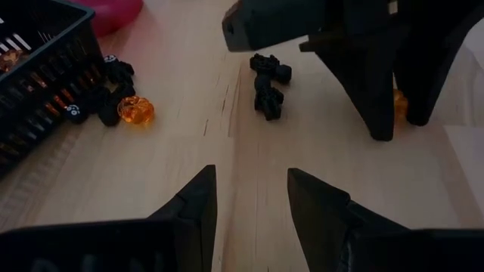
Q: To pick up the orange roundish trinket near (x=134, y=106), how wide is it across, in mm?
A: about 24 millimetres
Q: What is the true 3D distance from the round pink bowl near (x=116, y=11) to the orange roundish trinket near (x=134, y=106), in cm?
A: about 12.0 centimetres
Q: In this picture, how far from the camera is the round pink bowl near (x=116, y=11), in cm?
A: about 22.7 centimetres
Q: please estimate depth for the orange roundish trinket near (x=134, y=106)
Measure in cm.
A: about 17.1 centimetres
